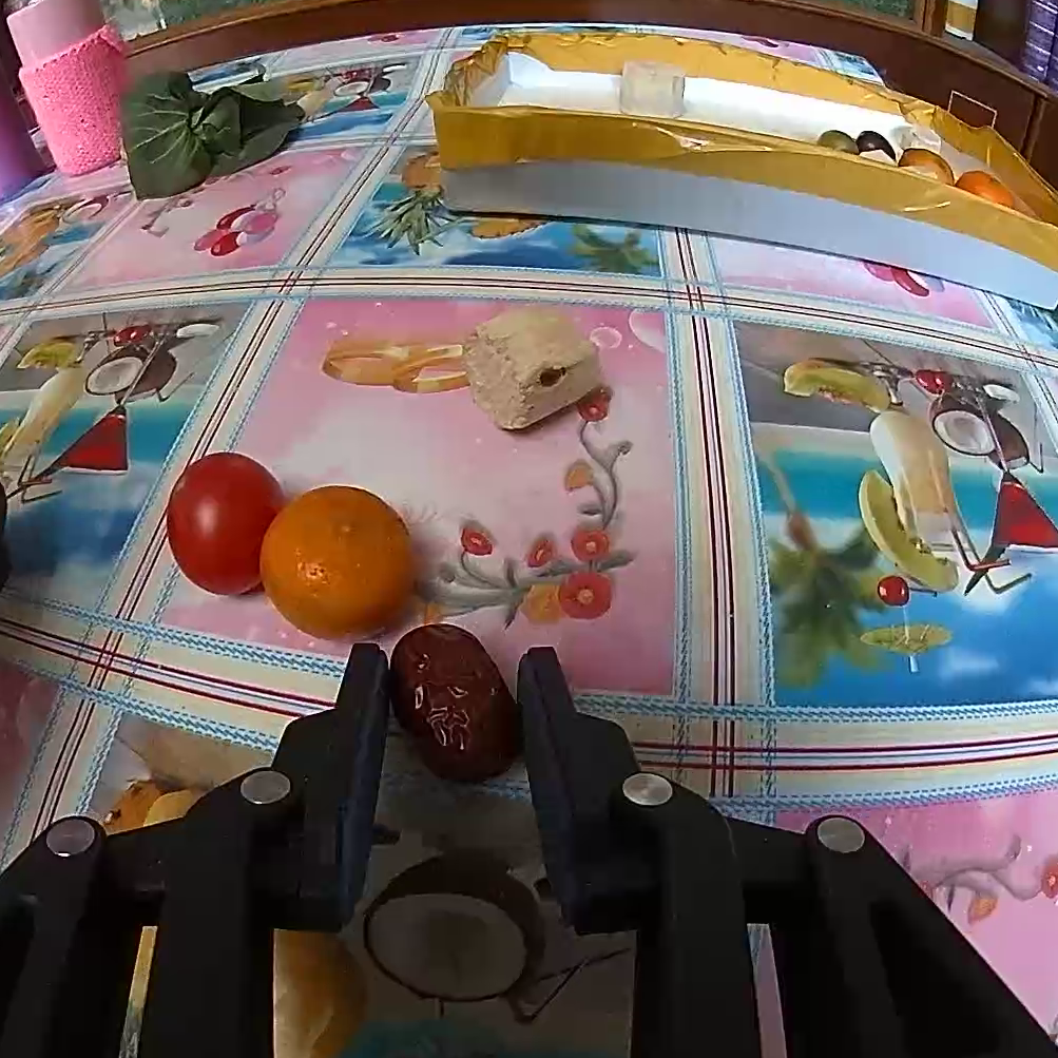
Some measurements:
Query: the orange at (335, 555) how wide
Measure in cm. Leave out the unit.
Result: 3.2
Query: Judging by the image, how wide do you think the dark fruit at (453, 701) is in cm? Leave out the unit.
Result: 2.1
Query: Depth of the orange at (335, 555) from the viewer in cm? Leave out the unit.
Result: 12.8
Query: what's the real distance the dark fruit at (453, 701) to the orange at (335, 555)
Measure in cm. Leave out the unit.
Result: 3.7
